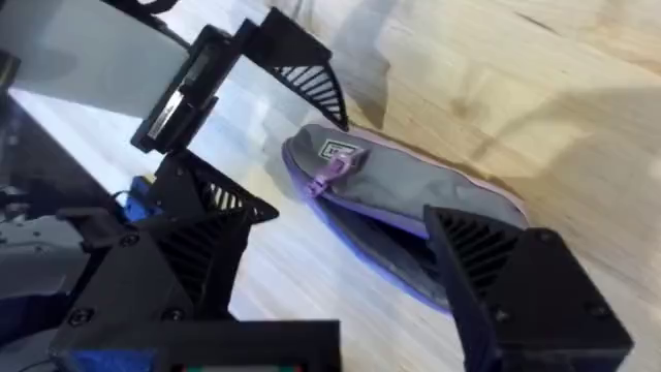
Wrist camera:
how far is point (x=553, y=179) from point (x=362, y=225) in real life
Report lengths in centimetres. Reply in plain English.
They're about 15.8 centimeters apart.
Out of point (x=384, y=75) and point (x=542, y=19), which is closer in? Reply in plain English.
Point (x=542, y=19) is in front.
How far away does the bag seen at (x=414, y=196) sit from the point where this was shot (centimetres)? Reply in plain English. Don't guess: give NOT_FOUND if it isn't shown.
Depth: 29.0 centimeters.
